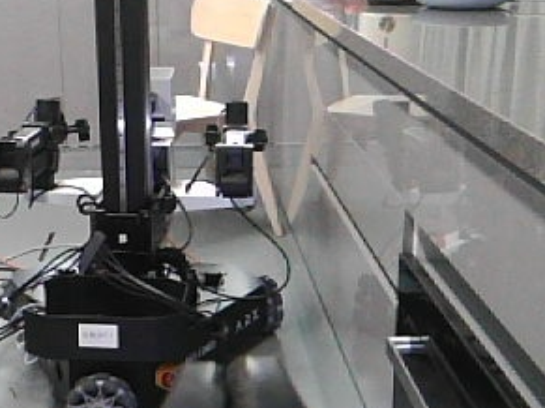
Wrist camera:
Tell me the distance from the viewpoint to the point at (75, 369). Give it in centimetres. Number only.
195.5
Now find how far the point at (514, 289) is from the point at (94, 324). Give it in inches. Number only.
43.3
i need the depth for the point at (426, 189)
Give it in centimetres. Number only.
129.3
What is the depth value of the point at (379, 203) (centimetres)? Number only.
158.2
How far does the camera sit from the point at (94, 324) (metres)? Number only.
1.880
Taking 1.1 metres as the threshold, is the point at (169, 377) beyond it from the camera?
Yes.
